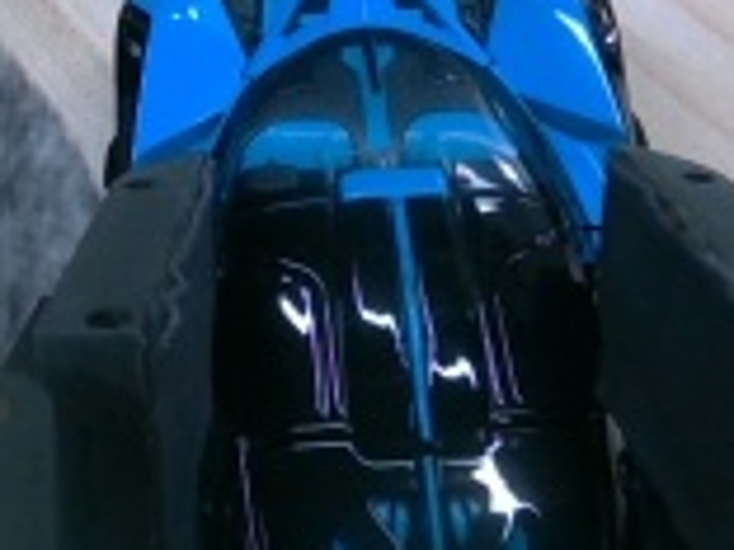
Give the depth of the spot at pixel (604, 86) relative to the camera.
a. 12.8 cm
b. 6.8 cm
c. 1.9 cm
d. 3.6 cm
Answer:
a
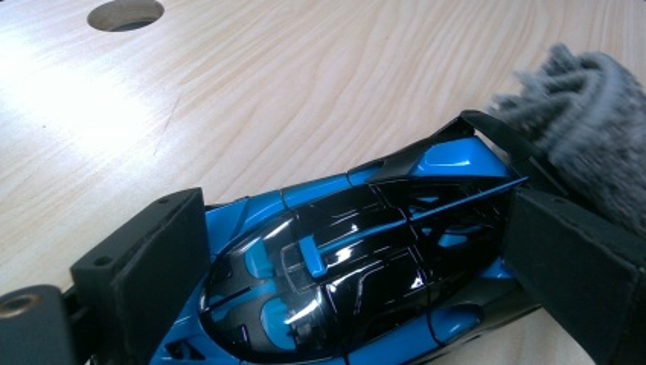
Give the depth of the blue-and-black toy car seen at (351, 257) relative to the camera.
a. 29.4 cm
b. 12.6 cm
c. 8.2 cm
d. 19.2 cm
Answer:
c
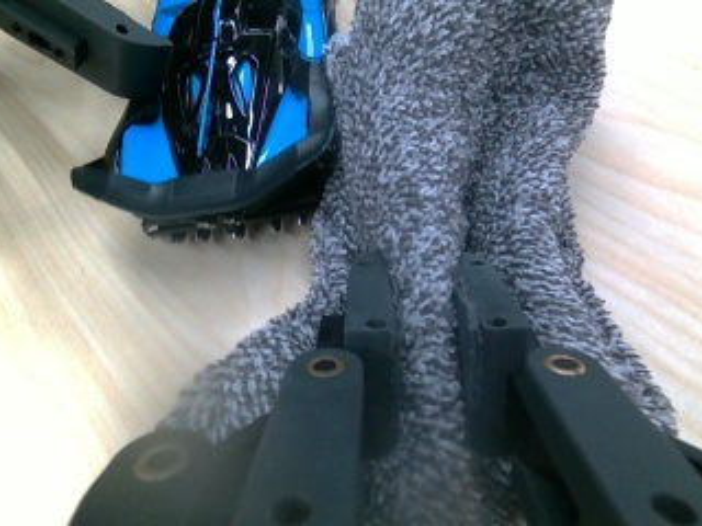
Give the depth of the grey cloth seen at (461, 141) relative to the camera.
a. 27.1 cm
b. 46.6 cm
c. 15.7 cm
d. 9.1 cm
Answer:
d
